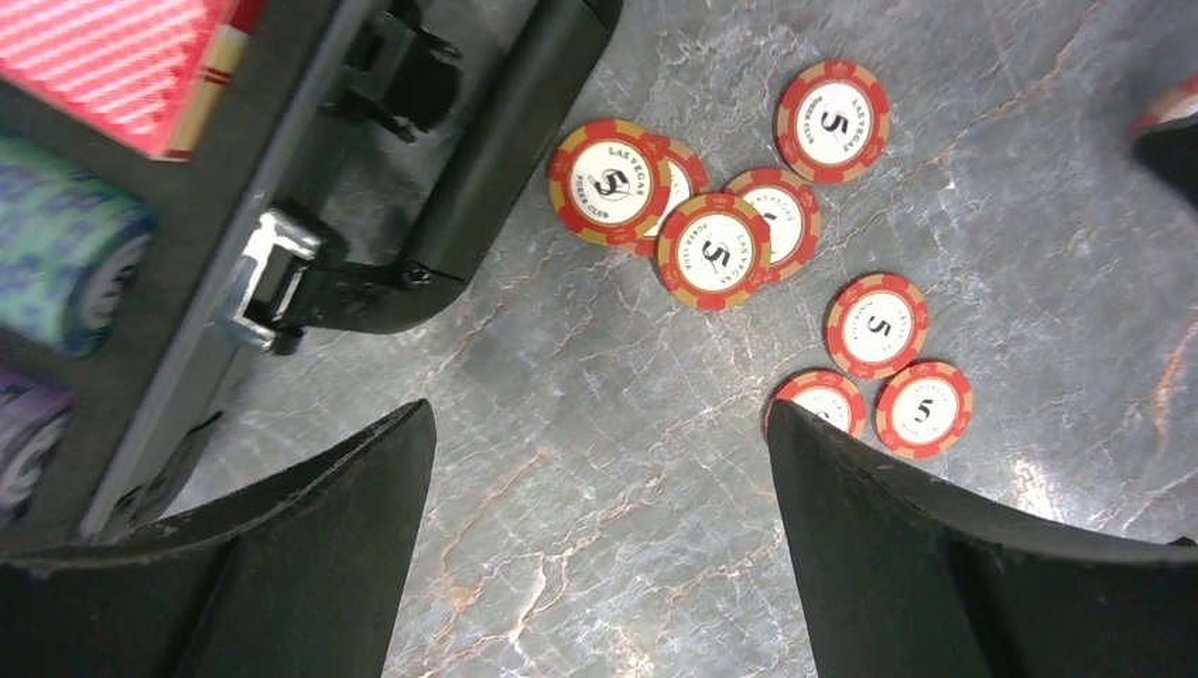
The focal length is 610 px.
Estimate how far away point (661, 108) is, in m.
0.201
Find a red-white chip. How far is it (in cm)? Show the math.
Pixel: (875, 331)
Edges: (877, 273), (877, 377)
Apparent size = 377 - 273 = 104 px
Physical size ~ 4.0 cm
Depth = focal length * physical size / apparent size = 610 * 4.0 / 104 = 23.5 cm
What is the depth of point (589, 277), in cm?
21.2
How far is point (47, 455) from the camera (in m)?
0.150
